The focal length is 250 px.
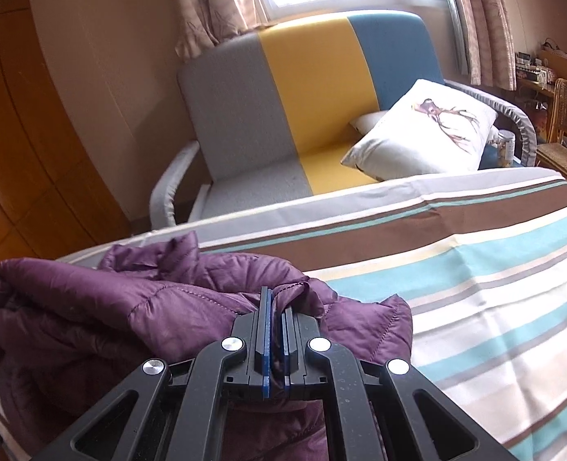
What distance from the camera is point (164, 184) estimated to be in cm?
66.7

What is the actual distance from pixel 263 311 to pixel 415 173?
52.9cm

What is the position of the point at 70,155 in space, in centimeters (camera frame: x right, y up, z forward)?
(-132.3, 48.1, 110.4)

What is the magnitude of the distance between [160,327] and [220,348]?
3.5 cm

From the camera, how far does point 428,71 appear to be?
78.5 cm

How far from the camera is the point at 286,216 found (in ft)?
1.12

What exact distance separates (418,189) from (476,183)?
0.10 metres

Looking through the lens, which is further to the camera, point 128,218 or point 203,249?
point 128,218

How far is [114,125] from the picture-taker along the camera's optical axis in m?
1.17

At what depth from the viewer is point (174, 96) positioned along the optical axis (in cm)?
110.4

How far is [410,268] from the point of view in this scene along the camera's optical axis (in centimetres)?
22.7

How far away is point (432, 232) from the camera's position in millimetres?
247

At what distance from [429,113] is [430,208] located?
0.46m

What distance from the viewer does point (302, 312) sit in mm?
106

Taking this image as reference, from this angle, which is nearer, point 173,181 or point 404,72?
point 173,181

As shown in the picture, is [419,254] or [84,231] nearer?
[419,254]

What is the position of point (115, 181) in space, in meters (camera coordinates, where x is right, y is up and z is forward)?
(-1.130, 0.341, 1.410)
